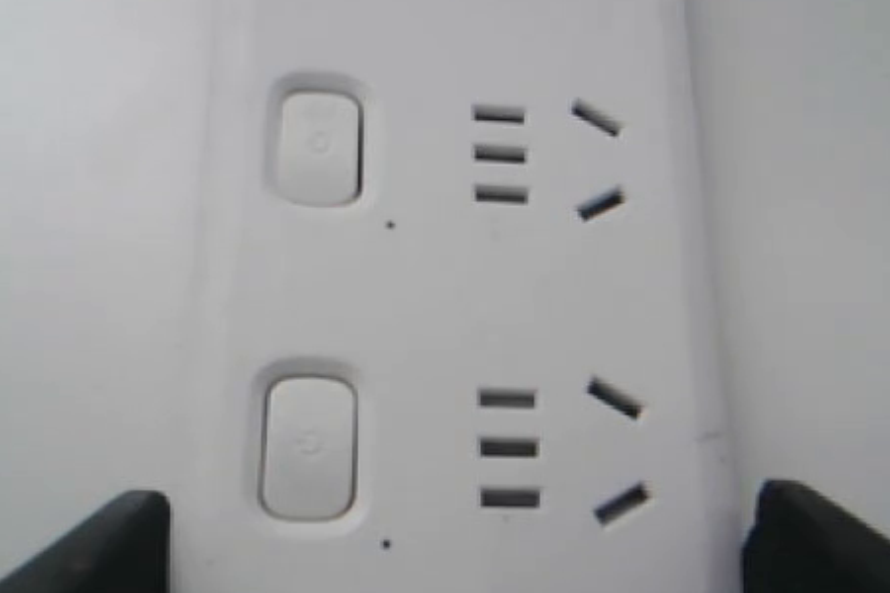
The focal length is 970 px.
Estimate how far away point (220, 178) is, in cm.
13.0
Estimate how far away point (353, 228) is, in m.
0.129
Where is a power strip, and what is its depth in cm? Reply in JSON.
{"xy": [457, 505], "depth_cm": 11.8}
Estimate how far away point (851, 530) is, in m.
0.107
